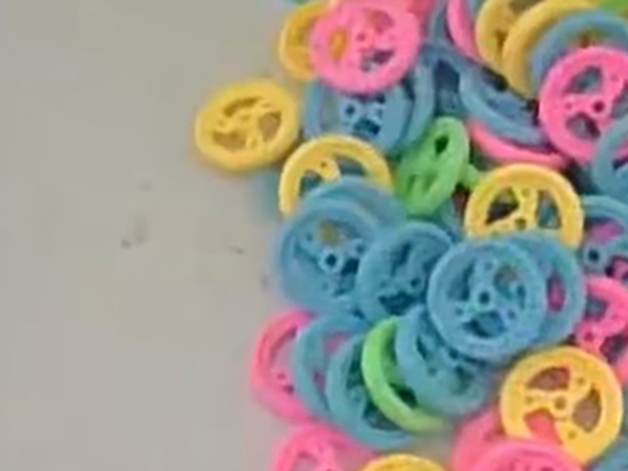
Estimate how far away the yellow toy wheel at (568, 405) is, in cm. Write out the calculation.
Endpoints: (496, 405), (624, 406)
Actual size ≈ 3.2 cm
Size in pixels = √((624 - 496)² + (406 - 405)²) = 128 px
Focal length ≈ 1340 px
Depth = focal length × actual size / size in pixels = 1340 × 3.2 / 128 = 33.5 cm
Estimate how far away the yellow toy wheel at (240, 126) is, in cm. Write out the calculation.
Endpoints: (192, 127), (300, 127)
Actual size ≈ 3.0 cm
Size in pixels = 300 - 192 = 108 px
Depth = focal length × actual size / size in pixels = 1340 × 3.0 / 108 = 37.2 cm
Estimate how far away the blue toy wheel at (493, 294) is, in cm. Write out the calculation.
Endpoints: (488, 238), (489, 365)
Actual size ≈ 3.1 cm
Size in pixels = √((489 - 488)² + (365 - 238)²) = 127 px
Depth = focal length × actual size / size in pixels = 1340 × 3.1 / 127 = 32.7 cm
